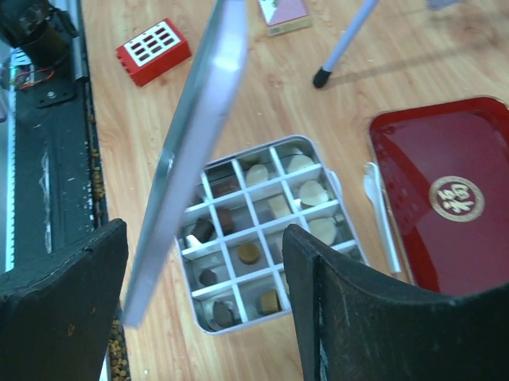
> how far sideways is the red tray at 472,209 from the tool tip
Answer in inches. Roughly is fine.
12 inches to the right
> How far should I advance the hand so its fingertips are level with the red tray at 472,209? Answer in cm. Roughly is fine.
15 centimeters
